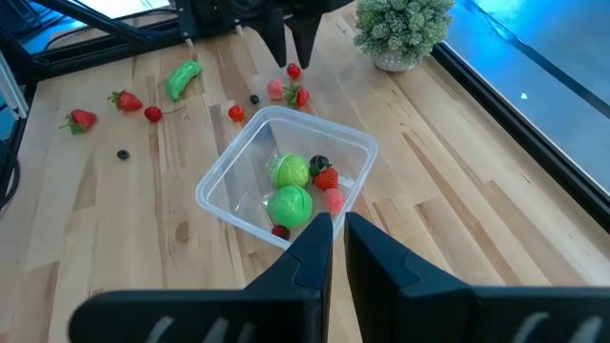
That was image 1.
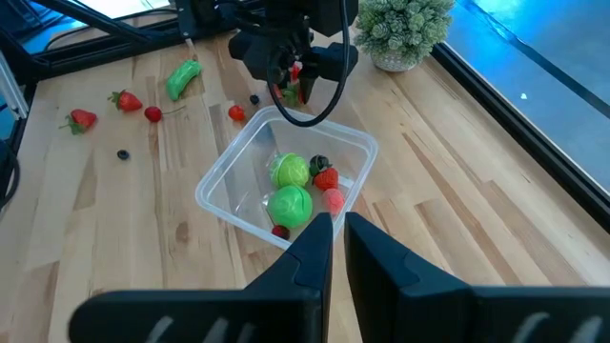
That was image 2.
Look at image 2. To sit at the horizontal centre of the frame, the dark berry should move right.
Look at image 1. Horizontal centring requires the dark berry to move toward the right.
